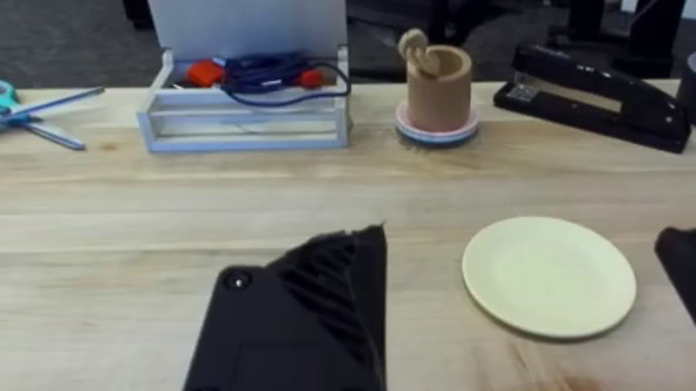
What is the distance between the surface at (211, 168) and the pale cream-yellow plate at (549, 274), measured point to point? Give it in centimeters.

30.1 centimeters

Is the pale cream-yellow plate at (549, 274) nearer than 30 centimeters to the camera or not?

no

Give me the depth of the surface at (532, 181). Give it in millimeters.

503 millimeters

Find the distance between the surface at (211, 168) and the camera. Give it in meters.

0.541 meters

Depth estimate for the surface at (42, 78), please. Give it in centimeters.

273.2 centimeters

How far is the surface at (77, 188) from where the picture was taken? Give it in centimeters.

52.7 centimeters

